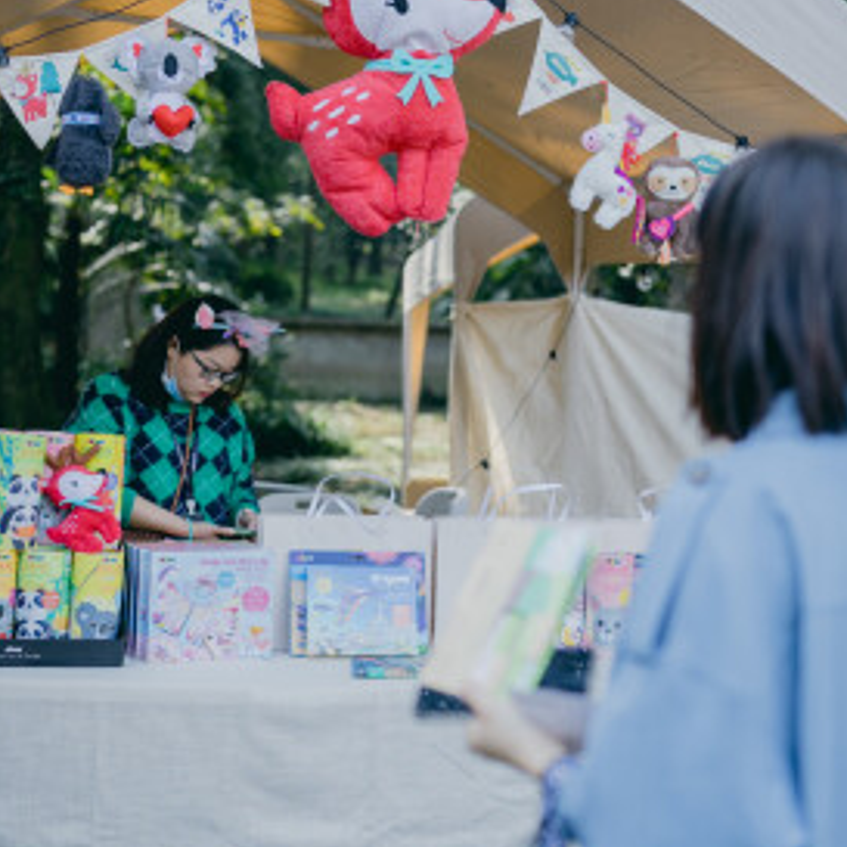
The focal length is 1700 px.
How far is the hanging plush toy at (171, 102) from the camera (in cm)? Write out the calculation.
Endpoints: (186, 35), (173, 149)
Physical size ≈ 26.5 cm
Apparent size = √((186 − 173)² + (149 − 35)²) = 115 px
Distance = focal length × physical size ÷ apparent size = 1700 × 26.5 ÷ 115 = 391.7 cm
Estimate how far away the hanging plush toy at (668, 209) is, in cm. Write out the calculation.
Endpoints: (679, 156), (654, 260)
Physical size ≈ 26.5 cm
Apparent size = √((679 − 654)² + (260 − 156)²) = 107 px
Distance = focal length × physical size ÷ apparent size = 1700 × 26.5 ÷ 107 = 421.0 cm
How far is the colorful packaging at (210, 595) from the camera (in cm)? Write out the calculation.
Endpoints: (126, 602), (276, 602)
Physical size ≈ 33.0 cm
Apparent size = 276 − 126 = 150 px
Distance = focal length × physical size ÷ apparent size = 1700 × 33.0 ÷ 150 = 374.0 cm
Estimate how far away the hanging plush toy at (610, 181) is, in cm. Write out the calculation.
Endpoints: (612, 121), (604, 230)
Physical size ≈ 26.2 cm
Apparent size = √((612 − 604)² + (230 − 121)²) = 109 px
Distance = focal length × physical size ÷ apparent size = 1700 × 26.2 ÷ 109 = 408.6 cm
